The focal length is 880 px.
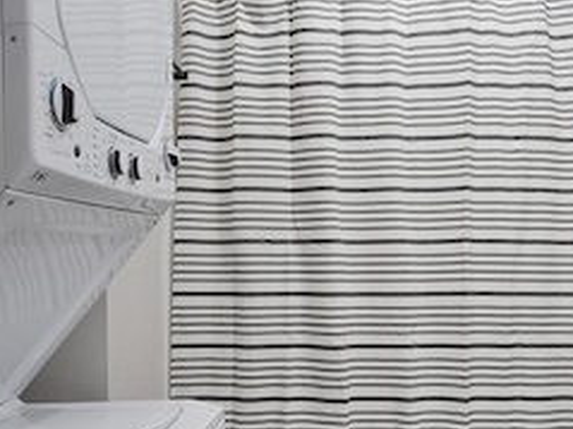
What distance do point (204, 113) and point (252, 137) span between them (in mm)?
145

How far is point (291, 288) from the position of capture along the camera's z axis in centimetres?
236

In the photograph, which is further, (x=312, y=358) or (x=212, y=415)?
(x=312, y=358)

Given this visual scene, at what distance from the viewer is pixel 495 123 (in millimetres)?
2361

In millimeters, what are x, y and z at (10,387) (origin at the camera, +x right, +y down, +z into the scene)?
(-484, 308, 1607)

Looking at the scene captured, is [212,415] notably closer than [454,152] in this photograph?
Yes

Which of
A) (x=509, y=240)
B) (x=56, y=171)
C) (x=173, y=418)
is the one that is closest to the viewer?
(x=56, y=171)

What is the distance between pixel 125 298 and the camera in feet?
6.71

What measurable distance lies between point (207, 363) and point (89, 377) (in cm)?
50

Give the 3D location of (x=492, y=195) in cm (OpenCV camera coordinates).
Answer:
(56, -5, 234)

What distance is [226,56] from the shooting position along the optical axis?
2.44 meters

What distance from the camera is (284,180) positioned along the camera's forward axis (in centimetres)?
238

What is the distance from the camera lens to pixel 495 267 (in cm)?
233

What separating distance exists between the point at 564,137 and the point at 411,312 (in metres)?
0.64

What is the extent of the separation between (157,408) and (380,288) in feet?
2.73

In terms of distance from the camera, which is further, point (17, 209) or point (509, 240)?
point (509, 240)

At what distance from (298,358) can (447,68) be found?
34.8 inches

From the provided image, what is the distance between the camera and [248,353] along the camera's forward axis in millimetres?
2359

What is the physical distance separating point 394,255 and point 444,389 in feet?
1.28

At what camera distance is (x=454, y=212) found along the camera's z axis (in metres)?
2.34

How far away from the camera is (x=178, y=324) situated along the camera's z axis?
2.36 metres

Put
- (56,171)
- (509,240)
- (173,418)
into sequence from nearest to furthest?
(56,171), (173,418), (509,240)

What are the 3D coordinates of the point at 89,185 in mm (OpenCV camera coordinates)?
(-262, -37, 1229)
